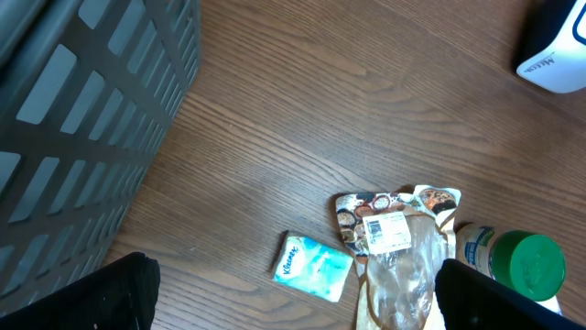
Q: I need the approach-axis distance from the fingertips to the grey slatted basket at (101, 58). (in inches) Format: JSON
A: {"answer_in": 2.4}
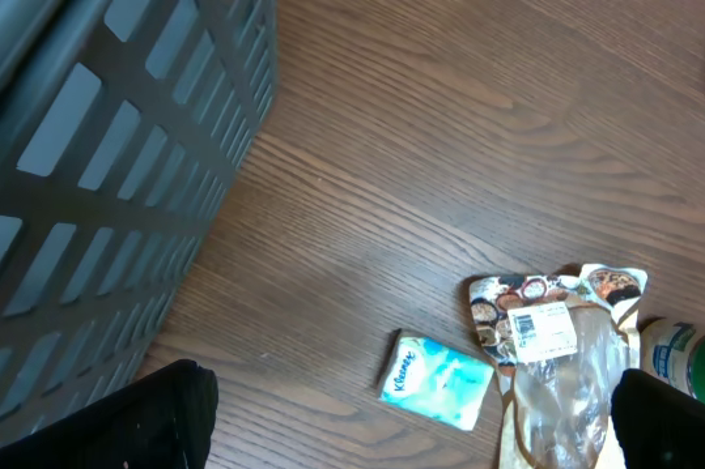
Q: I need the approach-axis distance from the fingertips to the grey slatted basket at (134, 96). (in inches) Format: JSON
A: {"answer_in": 2.5}
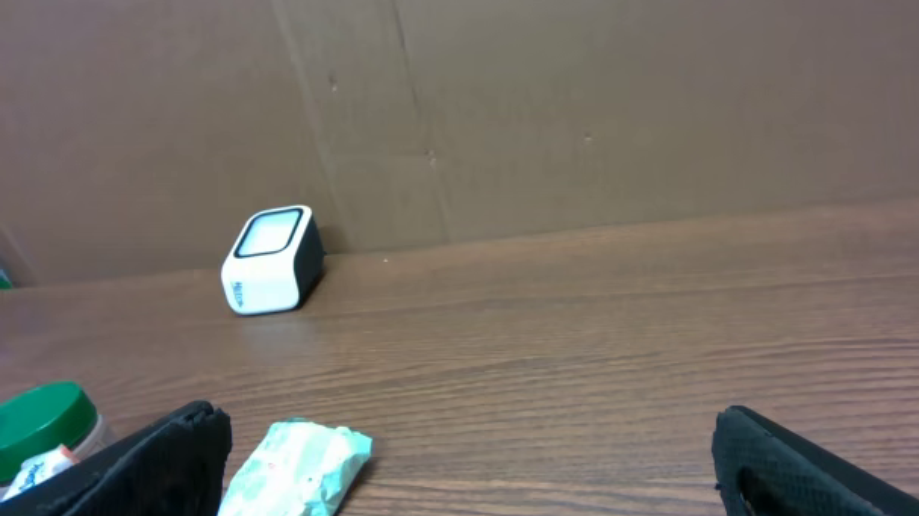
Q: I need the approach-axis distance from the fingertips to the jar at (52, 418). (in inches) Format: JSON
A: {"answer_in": 6.3}
